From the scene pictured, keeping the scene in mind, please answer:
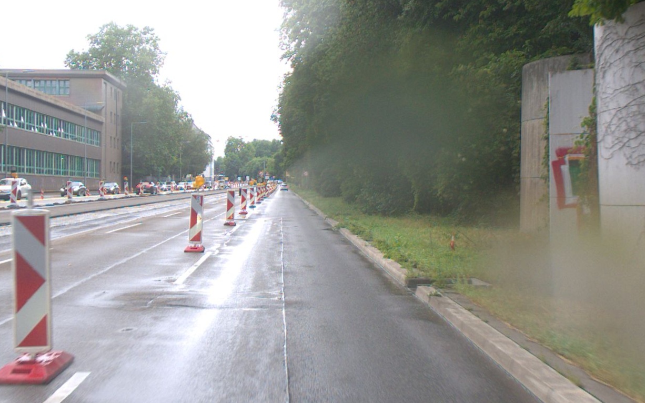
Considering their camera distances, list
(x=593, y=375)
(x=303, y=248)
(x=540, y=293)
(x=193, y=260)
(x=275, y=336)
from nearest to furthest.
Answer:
(x=593, y=375)
(x=275, y=336)
(x=540, y=293)
(x=193, y=260)
(x=303, y=248)

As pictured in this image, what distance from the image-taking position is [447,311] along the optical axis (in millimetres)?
10136

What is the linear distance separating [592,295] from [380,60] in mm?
23217

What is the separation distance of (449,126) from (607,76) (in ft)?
34.6

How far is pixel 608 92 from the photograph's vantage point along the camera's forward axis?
14354mm

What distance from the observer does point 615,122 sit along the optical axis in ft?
46.2

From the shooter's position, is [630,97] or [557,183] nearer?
[630,97]

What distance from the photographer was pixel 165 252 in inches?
741

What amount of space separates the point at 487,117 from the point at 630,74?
1212cm

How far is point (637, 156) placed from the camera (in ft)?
44.2

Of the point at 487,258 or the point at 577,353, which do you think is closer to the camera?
the point at 577,353

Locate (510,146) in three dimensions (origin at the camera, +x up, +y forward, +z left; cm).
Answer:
(157, 2544, -561)

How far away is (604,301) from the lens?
10670mm

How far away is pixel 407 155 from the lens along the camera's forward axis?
26.6m

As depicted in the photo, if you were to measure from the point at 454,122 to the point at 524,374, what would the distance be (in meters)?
18.5

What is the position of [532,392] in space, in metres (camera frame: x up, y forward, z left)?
(-1.41, 6.67, -1.63)

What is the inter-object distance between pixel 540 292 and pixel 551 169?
11030mm

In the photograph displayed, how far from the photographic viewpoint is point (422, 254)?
632 inches

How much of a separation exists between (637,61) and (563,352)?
7.48 meters

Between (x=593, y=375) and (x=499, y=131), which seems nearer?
(x=593, y=375)

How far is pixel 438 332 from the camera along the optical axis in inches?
353

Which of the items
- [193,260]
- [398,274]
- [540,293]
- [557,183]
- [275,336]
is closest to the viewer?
[275,336]

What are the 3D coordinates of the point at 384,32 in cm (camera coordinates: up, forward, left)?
(666, 3502, -255)
